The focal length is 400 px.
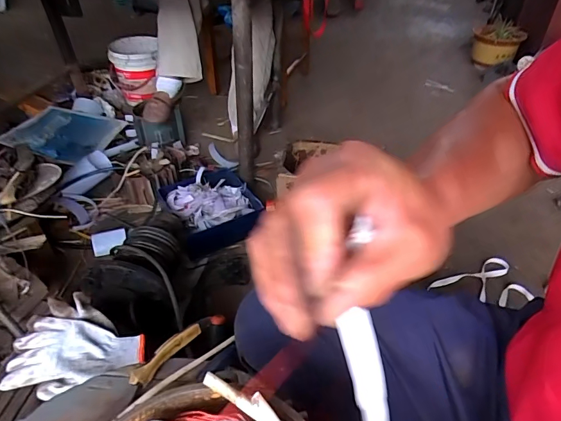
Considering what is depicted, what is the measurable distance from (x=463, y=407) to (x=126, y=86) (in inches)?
71.22

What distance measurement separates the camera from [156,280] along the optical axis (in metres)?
0.822

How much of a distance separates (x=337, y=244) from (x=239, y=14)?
0.877m

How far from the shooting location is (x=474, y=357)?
40.1 centimetres

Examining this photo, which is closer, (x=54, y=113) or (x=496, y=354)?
(x=496, y=354)

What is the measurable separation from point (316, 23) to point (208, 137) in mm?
630

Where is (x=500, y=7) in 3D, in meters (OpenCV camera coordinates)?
(1.268, -1.168, 2.193)

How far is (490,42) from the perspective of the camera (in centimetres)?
182.6

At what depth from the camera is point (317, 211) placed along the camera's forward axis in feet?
0.565

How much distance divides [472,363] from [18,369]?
62.2 centimetres

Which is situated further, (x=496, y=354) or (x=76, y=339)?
(x=76, y=339)

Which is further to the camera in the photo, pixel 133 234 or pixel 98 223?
pixel 98 223

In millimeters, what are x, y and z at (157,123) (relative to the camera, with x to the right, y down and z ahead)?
(-420, -299, 1384)

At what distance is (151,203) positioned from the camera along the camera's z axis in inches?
51.52

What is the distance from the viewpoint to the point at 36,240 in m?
0.867

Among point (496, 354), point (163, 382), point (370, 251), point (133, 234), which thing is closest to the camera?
point (370, 251)

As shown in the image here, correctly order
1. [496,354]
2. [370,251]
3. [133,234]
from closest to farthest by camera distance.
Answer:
1. [370,251]
2. [496,354]
3. [133,234]

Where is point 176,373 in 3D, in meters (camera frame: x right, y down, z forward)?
(-0.124, 0.196, 0.487)

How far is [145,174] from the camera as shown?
1.252 m

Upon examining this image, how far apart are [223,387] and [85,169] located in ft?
3.829

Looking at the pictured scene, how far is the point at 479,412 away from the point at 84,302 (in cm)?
62.6

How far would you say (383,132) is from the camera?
172.8cm

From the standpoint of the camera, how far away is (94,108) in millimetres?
1666
